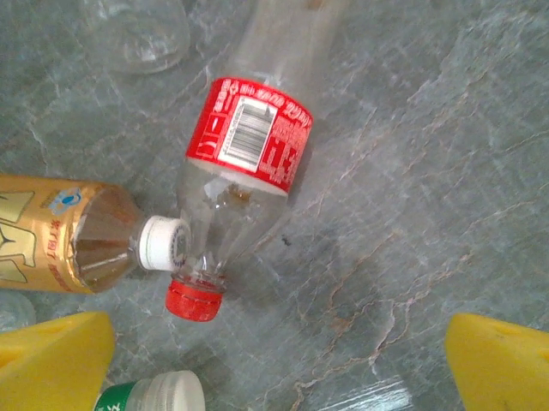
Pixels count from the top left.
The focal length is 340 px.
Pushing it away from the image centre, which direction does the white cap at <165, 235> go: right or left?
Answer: left
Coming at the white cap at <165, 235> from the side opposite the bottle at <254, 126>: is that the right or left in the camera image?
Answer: left
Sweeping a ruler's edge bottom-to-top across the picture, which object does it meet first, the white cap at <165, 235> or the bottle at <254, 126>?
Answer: the white cap
